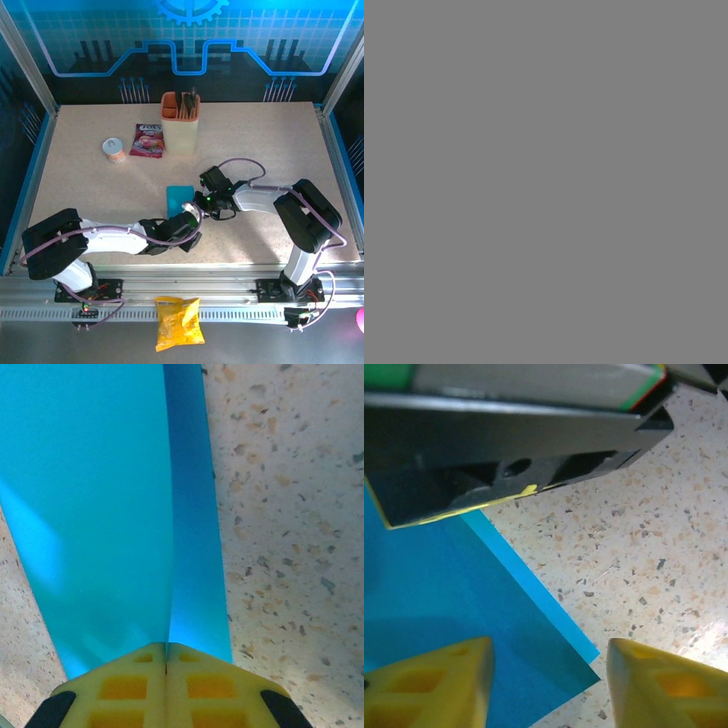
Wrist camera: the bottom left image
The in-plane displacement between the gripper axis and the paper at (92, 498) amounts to 2cm to the left and 4cm up.
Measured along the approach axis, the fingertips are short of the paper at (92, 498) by 3cm.
